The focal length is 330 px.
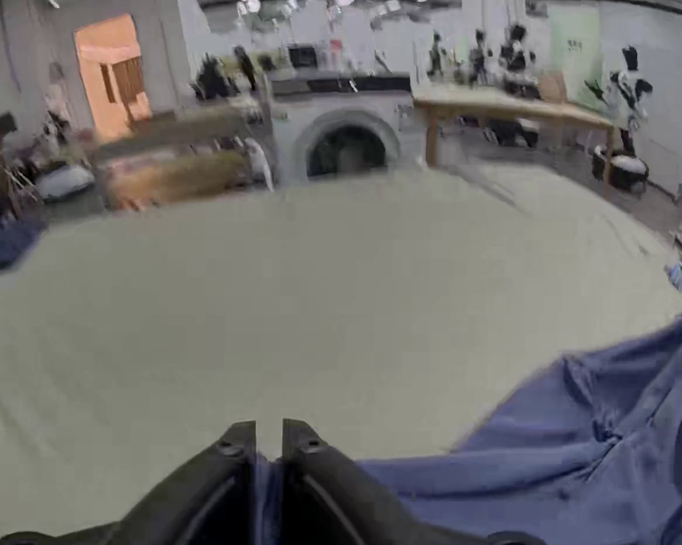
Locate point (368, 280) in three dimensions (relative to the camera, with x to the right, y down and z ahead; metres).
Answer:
(0.043, 0.012, 0.515)

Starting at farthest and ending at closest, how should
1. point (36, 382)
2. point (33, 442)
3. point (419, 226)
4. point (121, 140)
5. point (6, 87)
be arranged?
1. point (6, 87)
2. point (121, 140)
3. point (419, 226)
4. point (36, 382)
5. point (33, 442)

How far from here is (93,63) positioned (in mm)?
3929

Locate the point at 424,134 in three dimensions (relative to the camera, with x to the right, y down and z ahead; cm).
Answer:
(39.6, -61.0, 140.7)

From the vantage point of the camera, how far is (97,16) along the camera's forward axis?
347.3 centimetres

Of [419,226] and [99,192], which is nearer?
[419,226]

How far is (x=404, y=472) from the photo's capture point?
0.684 feet

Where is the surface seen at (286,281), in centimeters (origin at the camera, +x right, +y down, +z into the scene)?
(-8.4, 1.4, 51.0)

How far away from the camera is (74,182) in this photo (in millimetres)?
2630

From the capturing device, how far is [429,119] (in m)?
1.379

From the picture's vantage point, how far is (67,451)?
0.236m

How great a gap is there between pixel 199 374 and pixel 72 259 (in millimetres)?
490

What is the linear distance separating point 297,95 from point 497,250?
92.6 centimetres

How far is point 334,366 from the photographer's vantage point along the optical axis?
1.232 ft

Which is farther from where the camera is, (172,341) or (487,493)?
(172,341)

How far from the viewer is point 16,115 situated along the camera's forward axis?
10.508 ft

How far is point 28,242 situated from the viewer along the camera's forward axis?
60.6cm

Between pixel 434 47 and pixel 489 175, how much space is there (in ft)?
20.553

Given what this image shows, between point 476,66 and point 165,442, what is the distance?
592.0 cm

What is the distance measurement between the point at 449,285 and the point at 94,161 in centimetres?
150.0

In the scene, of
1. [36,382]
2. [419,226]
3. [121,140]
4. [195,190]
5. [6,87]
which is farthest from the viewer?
[6,87]

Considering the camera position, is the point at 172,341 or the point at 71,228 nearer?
the point at 172,341

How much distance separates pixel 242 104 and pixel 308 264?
1.104m
